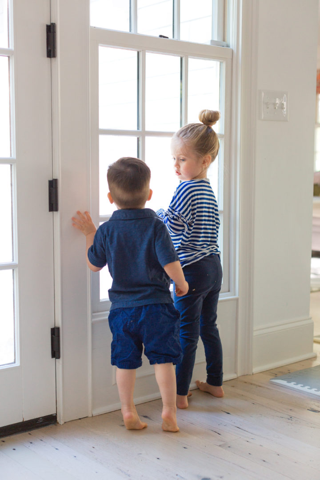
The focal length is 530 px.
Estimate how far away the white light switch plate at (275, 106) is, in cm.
259.4
